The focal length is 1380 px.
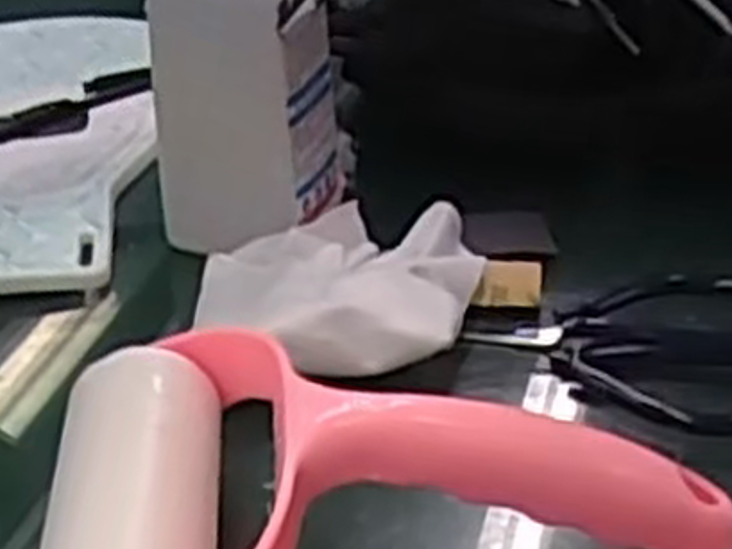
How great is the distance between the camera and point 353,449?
1.100 ft

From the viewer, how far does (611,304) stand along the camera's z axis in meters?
0.466

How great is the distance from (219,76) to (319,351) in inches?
4.31

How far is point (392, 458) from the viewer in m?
0.339

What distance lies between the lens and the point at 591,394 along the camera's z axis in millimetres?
432

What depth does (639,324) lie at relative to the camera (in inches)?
17.94

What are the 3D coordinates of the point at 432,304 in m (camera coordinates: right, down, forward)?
(0.021, 0.010, 0.444)

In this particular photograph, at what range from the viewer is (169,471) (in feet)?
1.152

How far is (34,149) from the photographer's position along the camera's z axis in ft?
1.863

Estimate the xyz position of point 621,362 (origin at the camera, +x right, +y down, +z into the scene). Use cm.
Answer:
(8.1, 2.8, 43.8)

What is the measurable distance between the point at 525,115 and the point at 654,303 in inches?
3.93

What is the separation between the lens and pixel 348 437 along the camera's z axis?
334 mm

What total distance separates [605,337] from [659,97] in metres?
0.114

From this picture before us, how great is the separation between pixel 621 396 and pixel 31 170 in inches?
10.37

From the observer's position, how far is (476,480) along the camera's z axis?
343 millimetres

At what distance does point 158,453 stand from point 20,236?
0.183 meters

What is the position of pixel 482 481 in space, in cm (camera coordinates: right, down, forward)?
(2.9, 5.2, 34.3)
